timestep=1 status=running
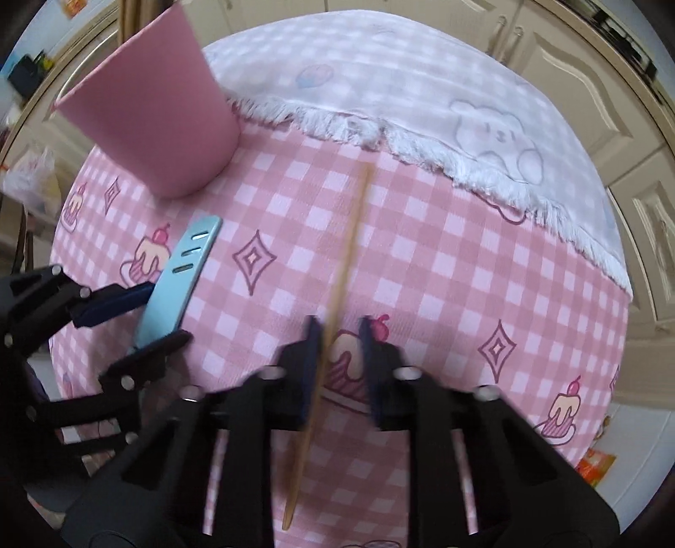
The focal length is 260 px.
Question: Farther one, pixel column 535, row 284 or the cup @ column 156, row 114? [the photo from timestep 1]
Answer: Pixel column 535, row 284

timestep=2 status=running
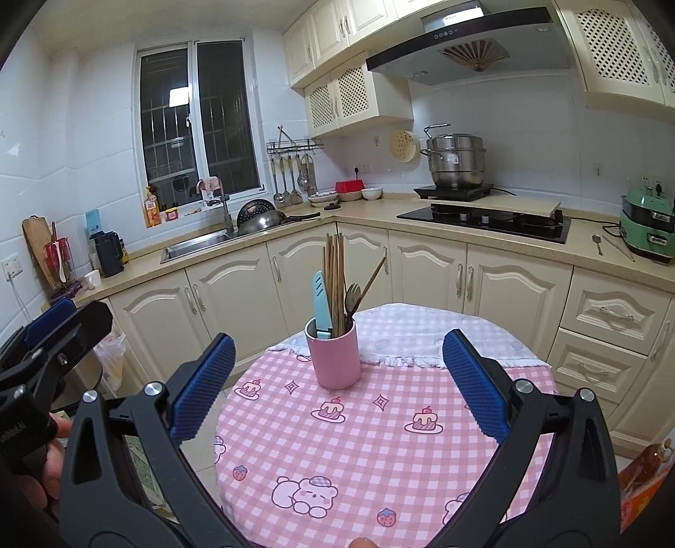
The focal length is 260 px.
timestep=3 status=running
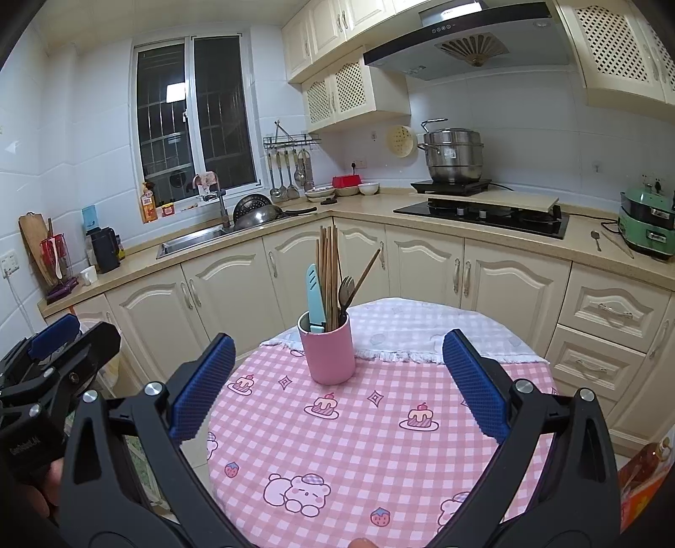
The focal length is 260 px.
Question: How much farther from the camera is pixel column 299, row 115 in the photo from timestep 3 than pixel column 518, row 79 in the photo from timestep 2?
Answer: 37.7 inches

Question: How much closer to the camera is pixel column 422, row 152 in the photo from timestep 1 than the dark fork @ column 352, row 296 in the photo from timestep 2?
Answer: 10.7 inches

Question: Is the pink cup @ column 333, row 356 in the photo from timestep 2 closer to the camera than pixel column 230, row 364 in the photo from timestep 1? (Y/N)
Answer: N

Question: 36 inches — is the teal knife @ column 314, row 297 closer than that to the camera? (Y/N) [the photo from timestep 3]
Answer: Y

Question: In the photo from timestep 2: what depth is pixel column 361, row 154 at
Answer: ~76.2 inches

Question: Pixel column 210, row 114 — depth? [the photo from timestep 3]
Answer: ~57.9 inches

